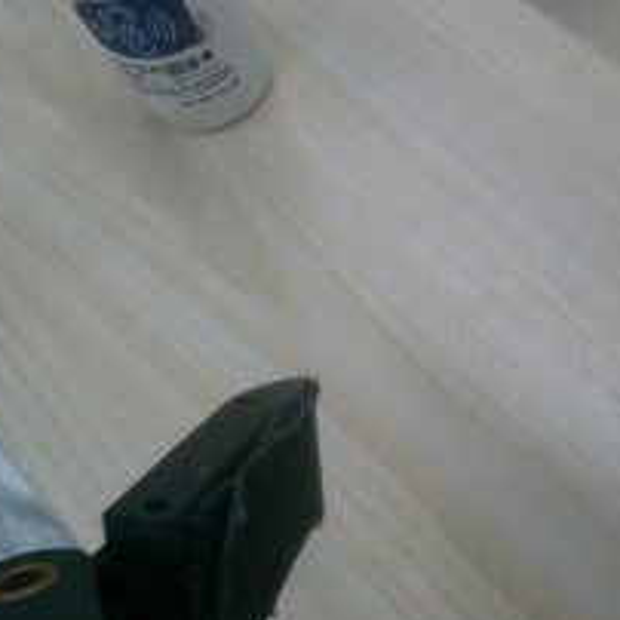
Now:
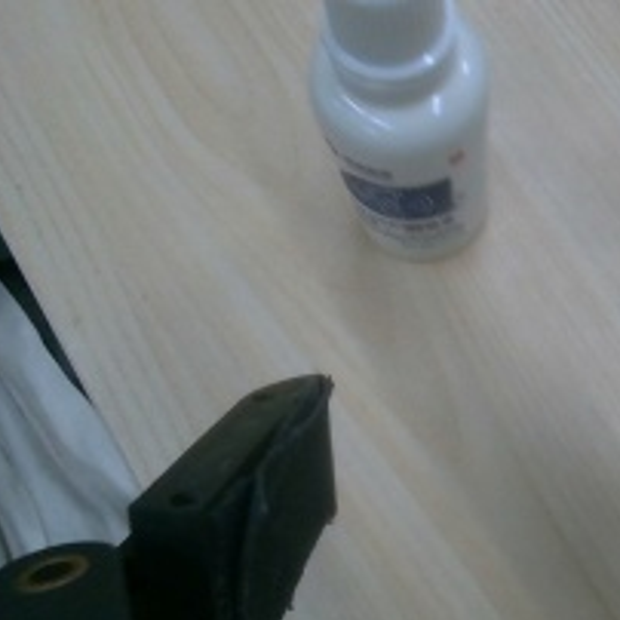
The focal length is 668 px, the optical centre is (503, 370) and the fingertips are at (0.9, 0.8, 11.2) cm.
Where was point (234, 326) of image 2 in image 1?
[41, 229]
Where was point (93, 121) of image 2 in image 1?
out of view
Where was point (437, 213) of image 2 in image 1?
[188, 43]
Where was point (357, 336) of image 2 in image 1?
[164, 209]
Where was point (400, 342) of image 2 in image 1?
[207, 205]
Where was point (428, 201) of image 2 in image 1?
[163, 18]
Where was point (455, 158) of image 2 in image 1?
out of view
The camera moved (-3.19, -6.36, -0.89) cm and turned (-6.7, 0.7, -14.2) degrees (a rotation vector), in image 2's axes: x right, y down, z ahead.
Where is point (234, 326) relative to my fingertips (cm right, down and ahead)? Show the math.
In image 1: (41, 229)
Lens distortion: small
Corrected for the turn = (41, 229) rotated by (6.7, -0.7, 14.2) degrees = (70, 26)
Shift in y = 26 − 326 = -300 px
Pixels from centre = 26 − 370 = -344 px
Depth = (focal length × move down − pixels from centre × move ahead) / shift = (668 × (-6.36) − (-344) × (-0.89)) / (-300) = (-4248.48 − 306.16) / (-300) = -4554.64 / (-300) = 15.2 cm
Right of the camera = (x − centre x) × depth / focal length = (234 − 503) × 15.2 / 668 = -6.1 cm
Down from the camera = (y − centre y) × depth / focal length = (326 − 370) × 15.2 / 668 = -1.0 cm
From the fingertips = (right, down, depth) − fingertips = (-6.1, -1.0, 15.2) − (0.9, 0.8, 11.2) = (-7.0, -1.8, 4.0) cm
If I closed now, would that point be between the fingertips? no
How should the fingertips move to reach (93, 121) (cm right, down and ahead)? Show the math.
In image 1: out of view, so can't triangulate
Depth ≈ 16.0 cm
Right of the camera = (x − centre x) × depth / focal length = (93 − 503) × 16.0 / 668 = -9.8 cm
Down from the camera = (y − centre y) × depth / focal length = (121 − 370) × 16.0 / 668 = -6.0 cm
From the fingertips = (right, down, depth) − fingertips = (-9.8, -6.0, 16.0) − (0.9, 0.8, 11.2) = (-10.7, -6.8, 4.8) cm
If I closed now, would that point be between the fingertips? no
